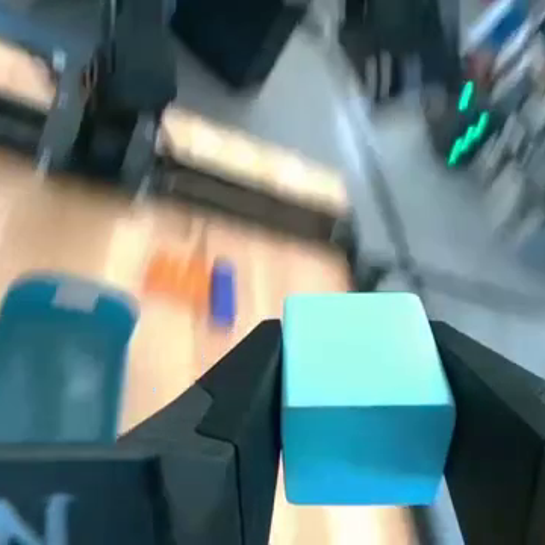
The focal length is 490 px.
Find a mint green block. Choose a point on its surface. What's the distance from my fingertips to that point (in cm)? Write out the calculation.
Where the fingertips would meet: pixel (343, 350), depth ≈ 10.9 cm
Mint green block: pixel (362, 397), depth ≈ 8.4 cm
Forward = object depth − fingertip depth = 8.4 − 10.9 = -2.5 cm
Right of the fingertips ≈ 0.1 cm
Down from the fingertips ≈ 0.4 cm
Straight-line distance = √(forward² + right² + down²) = √((-2.5)² + 0.1² + 0.4²) = 2.5 cm
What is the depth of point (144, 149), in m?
0.57
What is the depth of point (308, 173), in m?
0.80
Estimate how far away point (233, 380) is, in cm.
7.7
